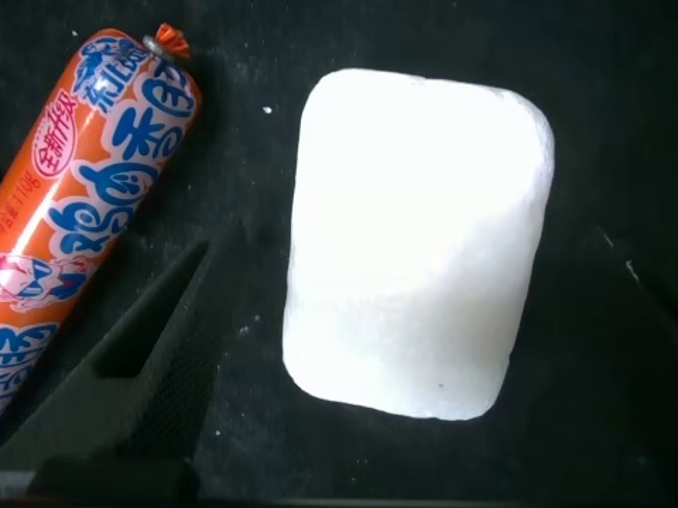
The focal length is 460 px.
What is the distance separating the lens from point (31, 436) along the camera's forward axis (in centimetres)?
7.7

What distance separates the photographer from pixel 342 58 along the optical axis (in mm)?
118

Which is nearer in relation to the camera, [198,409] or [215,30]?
[198,409]

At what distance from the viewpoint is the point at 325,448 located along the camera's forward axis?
0.153 metres

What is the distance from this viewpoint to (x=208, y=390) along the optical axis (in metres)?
0.104

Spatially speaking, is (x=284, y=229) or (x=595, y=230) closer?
(x=595, y=230)

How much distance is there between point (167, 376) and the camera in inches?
3.44

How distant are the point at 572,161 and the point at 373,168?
5.4 centimetres

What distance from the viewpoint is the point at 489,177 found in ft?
0.319

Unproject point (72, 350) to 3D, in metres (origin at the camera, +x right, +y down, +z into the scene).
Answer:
(-0.086, 0.032, 0.156)

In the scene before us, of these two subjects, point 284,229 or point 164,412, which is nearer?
point 164,412

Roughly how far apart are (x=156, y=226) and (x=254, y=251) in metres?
0.030

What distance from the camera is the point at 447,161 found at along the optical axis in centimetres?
9.8

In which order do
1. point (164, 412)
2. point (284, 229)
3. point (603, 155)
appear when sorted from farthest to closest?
point (284, 229)
point (603, 155)
point (164, 412)

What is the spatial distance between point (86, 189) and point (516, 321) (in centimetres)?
10.7

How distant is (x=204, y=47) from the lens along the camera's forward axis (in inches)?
4.88

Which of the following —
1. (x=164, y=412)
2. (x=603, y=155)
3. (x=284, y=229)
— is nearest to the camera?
(x=164, y=412)

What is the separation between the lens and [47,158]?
11.1 centimetres

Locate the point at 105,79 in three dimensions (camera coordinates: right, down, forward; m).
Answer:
(-0.051, -0.038, 0.105)

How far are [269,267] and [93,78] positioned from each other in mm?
63

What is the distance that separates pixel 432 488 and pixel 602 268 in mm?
93

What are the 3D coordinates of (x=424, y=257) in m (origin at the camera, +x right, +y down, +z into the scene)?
(0.020, 0.001, 0.104)

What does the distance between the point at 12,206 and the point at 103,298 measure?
0.041 m
